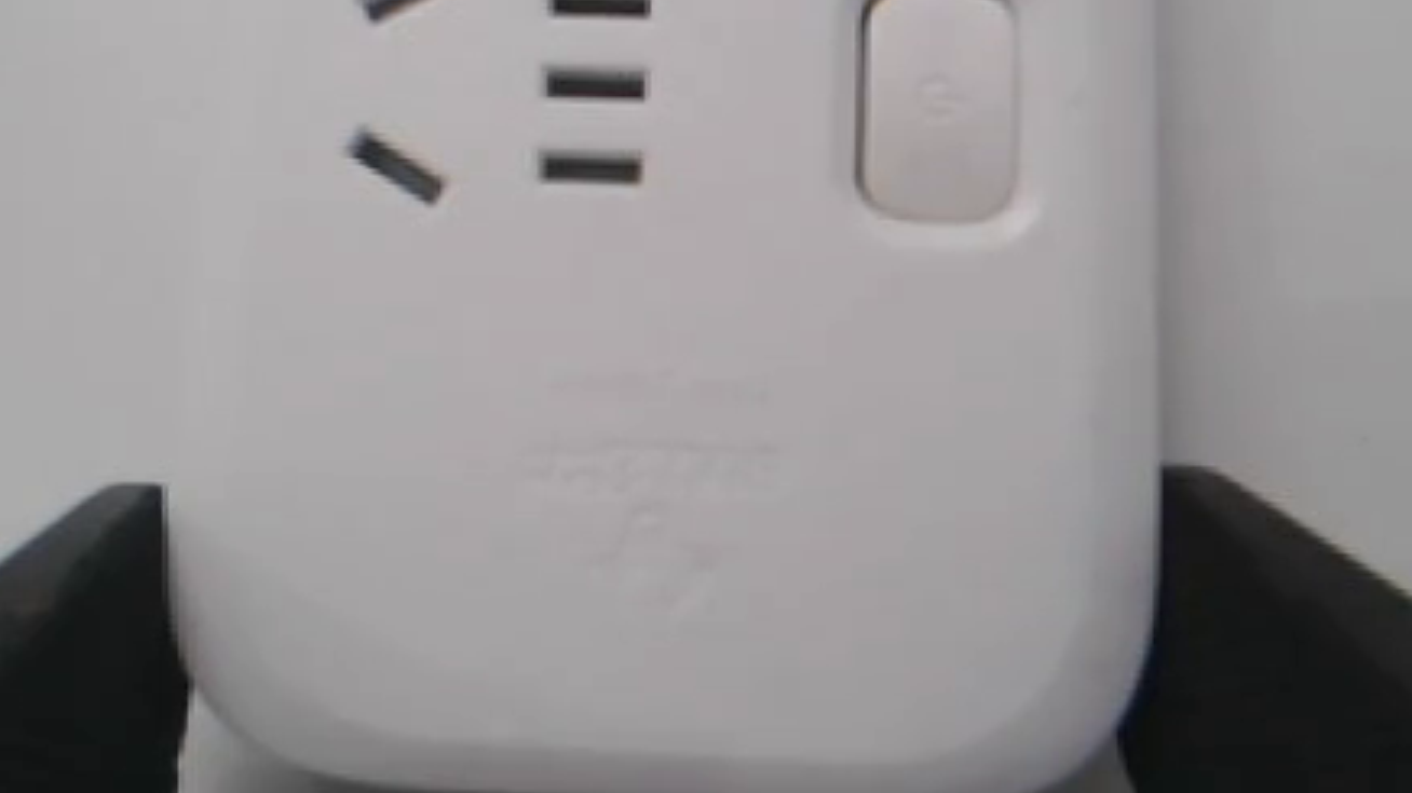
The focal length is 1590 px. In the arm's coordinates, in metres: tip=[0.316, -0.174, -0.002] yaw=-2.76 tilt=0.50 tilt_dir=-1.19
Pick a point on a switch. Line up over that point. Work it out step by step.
Switch: at (944, 43)
Where the gripper would land: (660, 656)
Error right in the picture: about 0.021 m
Error up in the picture: about 0.044 m
Picture right, in the arm's axes = (cos(yaw), sin(yaw)) = (cos(-2.76), sin(-2.76)) = (-0.928, -0.372)
Picture up, in the arm's axes = (-sin(yaw), cos(yaw)) = (0.372, -0.928)
Move = error right * picture right + error up * picture up = 0.021 * (-0.928, -0.372) + 0.044 * (0.372, -0.928) = (-0.003, -0.049) m
Goal = tip + move = (0.316, -0.174) + (-0.003, -0.049) = (0.313, -0.223) m
Distance to move = sqrt((-0.003)^2 + (-0.049)^2) = 0.049 m
Lined up before moving (within 0.02 m)? 0.049 >= 0.02, so no
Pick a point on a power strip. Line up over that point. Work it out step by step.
Power strip: at (668, 432)
Where the gripper would land: (660, 656)
Error right in the picture: about 0.001 m
Error up in the picture: about 0.017 m
Picture right, in the arm's axes = (cos(yaw), sin(yaw)) = (cos(-2.76), sin(-2.76)) = (-0.928, -0.372)
Picture up, in the arm's axes = (-sin(yaw), cos(yaw)) = (0.372, -0.928)
Move = error right * picture right + error up * picture up = 0.001 * (-0.928, -0.372) + 0.017 * (0.372, -0.928) = (0.005, -0.016) m
Goal = tip + move = (0.316, -0.174) + (0.005, -0.016) = (0.321, -0.190) m
Distance to move = sqrt(0.005^2 + (-0.016)^2) = 0.017 m
Lined up before moving (within 0.02 m)? 0.017 < 0.02, so yes
